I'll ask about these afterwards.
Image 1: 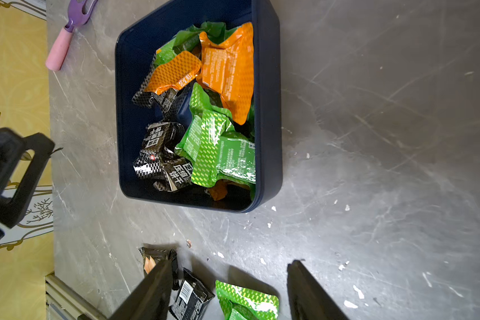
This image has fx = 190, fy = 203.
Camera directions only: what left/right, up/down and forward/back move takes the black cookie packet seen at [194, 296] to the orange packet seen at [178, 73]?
Left by 0.5 inches / up by 9.4 inches / back by 1.0 inches
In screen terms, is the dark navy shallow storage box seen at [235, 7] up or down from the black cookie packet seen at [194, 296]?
Up
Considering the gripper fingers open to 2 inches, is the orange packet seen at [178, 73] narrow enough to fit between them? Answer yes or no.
Yes
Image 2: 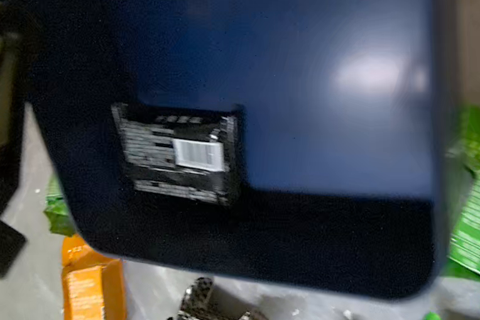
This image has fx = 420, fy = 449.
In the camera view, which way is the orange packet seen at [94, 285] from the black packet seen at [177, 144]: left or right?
Left
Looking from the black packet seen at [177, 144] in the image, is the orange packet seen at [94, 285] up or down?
Down
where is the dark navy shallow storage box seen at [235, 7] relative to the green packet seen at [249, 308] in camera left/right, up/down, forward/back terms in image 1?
Left by 0.6 inches / up by 11.3 inches / back by 0.5 inches
